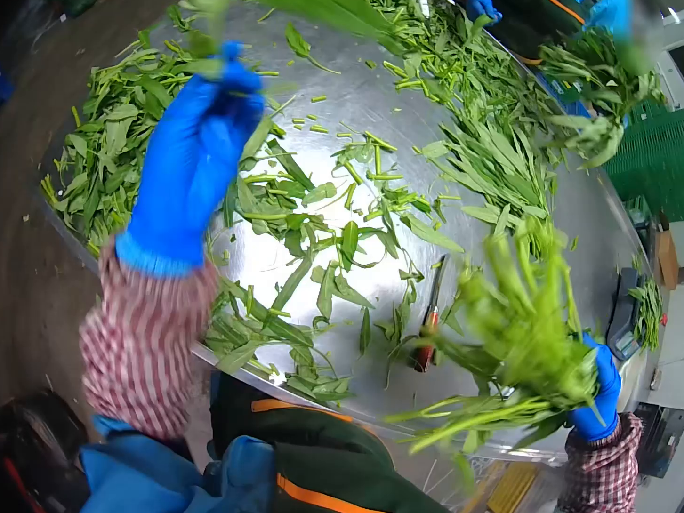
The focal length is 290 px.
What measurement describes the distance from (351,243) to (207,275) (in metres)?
0.29

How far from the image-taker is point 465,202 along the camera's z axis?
57.9 centimetres

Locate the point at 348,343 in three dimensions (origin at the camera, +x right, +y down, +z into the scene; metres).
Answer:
(0.009, 0.149, 0.485)

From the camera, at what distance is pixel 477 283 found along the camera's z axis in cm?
20.4

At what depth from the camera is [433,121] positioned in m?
0.57

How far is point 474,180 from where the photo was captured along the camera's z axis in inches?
22.67

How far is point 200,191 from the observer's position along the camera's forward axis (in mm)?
177

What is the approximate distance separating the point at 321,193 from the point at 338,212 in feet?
0.15

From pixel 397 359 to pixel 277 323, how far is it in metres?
0.23

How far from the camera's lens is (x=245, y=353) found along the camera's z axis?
415 millimetres

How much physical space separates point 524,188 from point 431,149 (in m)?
0.25

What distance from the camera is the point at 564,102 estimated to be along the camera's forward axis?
6.497 feet

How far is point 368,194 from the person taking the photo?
51.2cm

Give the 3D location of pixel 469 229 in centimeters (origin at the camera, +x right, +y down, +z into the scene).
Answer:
(27.1, -5.8, 57.4)

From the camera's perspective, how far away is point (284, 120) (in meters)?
0.48

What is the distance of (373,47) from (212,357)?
27.53 inches

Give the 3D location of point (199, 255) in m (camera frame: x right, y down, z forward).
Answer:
(-0.104, 0.000, 0.190)
